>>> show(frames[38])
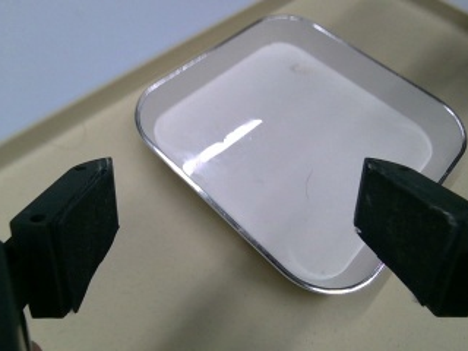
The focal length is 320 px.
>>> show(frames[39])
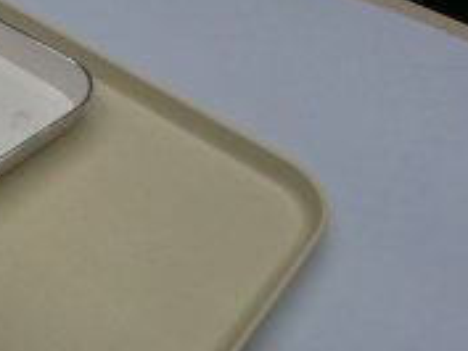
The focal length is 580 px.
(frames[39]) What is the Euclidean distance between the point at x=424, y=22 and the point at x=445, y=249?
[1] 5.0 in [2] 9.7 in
2
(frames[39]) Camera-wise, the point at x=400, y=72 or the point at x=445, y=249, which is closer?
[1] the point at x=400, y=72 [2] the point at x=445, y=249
2
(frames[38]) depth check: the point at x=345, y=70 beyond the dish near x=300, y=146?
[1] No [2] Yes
2
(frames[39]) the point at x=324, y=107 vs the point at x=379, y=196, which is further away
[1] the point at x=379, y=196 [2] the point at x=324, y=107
2
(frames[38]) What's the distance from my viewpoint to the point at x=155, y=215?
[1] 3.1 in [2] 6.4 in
2
